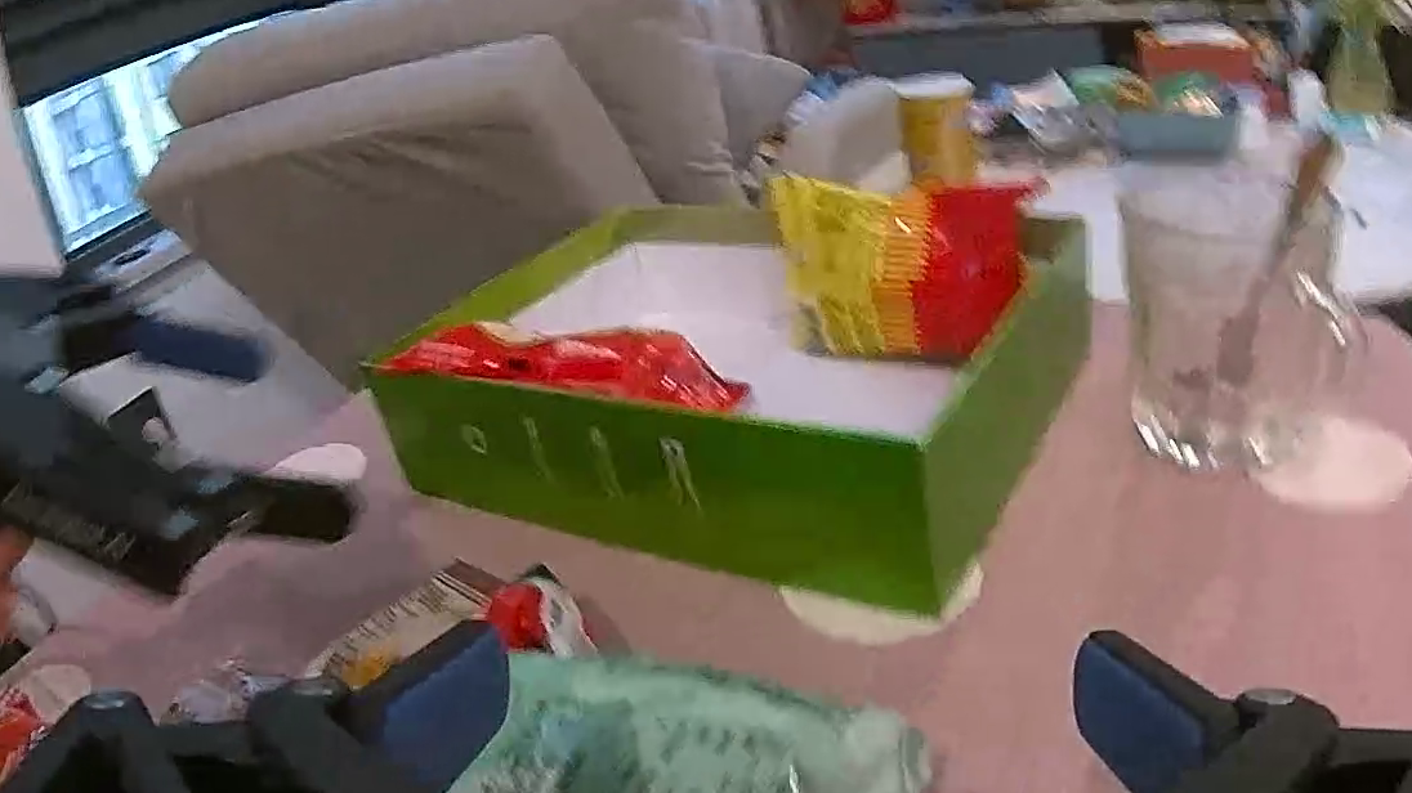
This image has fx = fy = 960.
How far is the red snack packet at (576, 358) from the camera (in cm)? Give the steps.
Real size: about 13.6 cm
Edges: (419, 340), (718, 375)
Size in the image = sqrt((718 - 419)^2 + (375 - 340)^2) = 301 px
Distance from the camera = focal length * real size / size in the image = 960 * 13.6 / 301 = 43.4 cm
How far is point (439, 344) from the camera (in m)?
0.399
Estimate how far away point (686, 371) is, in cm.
41.3
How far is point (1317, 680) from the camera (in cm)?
25.1
